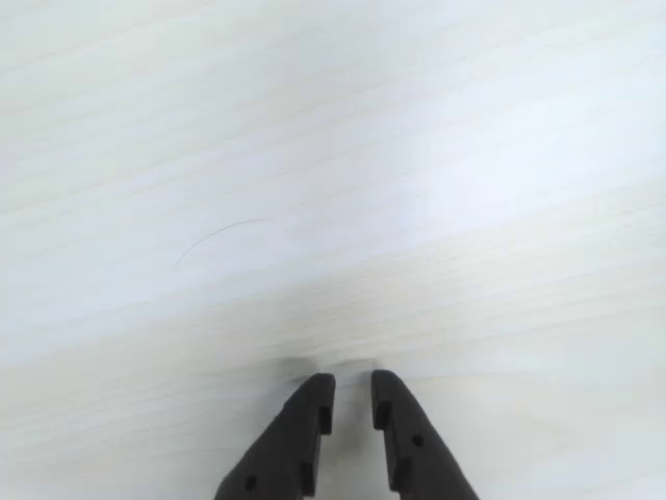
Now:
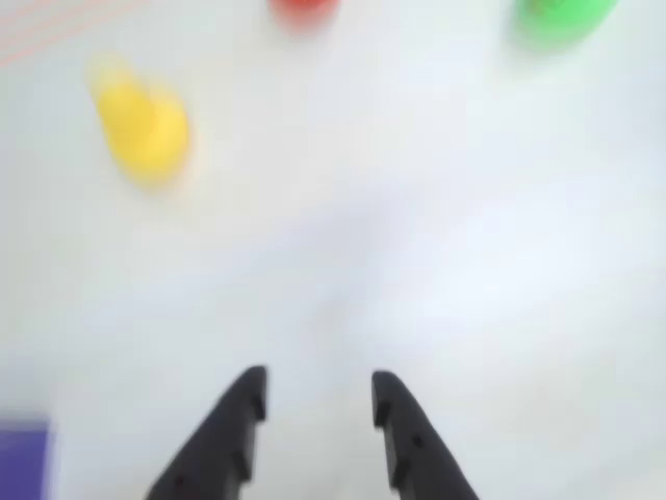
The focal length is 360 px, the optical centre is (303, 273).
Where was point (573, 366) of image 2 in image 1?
out of view
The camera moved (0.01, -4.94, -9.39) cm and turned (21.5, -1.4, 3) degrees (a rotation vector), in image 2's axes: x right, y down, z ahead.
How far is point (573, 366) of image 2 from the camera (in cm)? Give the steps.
In image 1: out of view, so can't triangulate
Depth by eye ≈ 19.1 cm
